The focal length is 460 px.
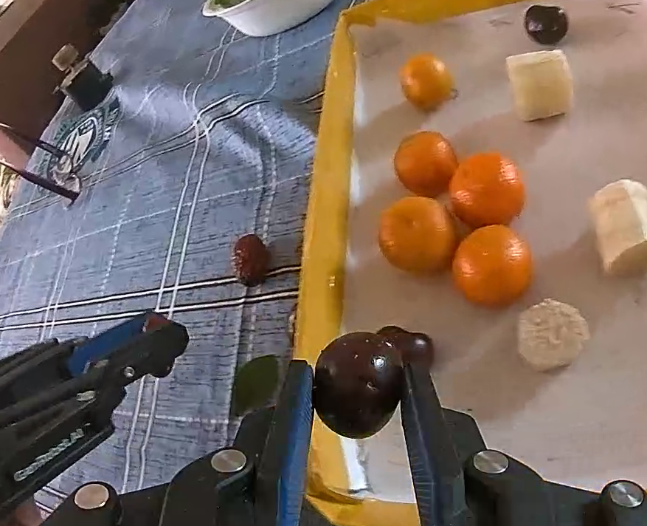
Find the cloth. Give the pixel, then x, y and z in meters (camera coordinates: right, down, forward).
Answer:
(182, 161), at (-0.121, -0.086, 0.368)

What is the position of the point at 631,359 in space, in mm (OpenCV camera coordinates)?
(126, 41, 152)

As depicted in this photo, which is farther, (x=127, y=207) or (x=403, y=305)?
(x=127, y=207)

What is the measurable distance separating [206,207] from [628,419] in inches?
11.57

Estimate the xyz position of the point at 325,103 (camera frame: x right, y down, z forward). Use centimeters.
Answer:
(0.1, -9.3, 25.4)

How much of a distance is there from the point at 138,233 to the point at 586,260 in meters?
0.32

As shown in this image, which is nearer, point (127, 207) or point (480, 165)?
point (480, 165)

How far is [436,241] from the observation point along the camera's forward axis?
7.70 inches

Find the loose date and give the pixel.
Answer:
(252, 258)

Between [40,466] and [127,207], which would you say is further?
[127,207]

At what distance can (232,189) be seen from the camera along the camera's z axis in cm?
32.1

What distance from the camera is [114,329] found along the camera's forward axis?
8.82 inches

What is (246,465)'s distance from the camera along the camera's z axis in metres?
0.08

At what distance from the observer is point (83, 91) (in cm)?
52.6

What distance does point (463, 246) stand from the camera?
0.19 m

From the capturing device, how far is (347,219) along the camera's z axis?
0.818ft

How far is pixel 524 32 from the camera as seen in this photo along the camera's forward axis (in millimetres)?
259

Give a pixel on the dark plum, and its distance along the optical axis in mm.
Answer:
[359,384], 111 mm

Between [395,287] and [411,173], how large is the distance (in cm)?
5.8

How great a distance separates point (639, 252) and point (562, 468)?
0.303ft
